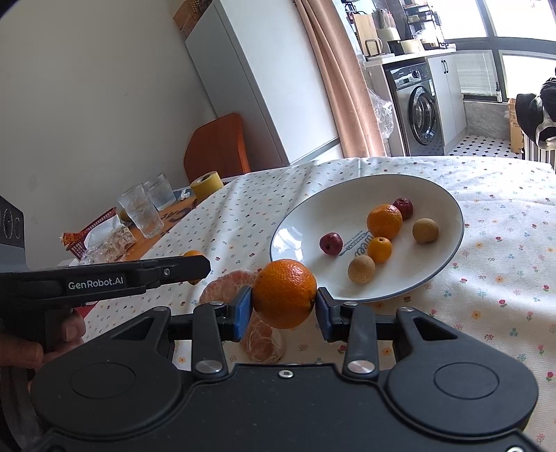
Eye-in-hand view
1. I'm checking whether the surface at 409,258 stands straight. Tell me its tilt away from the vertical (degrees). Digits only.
86
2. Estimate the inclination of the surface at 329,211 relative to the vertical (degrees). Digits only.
50
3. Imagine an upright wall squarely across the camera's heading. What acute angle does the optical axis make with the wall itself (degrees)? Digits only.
61
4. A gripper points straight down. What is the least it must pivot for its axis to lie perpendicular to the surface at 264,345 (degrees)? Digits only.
31
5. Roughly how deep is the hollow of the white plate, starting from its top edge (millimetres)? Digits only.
33
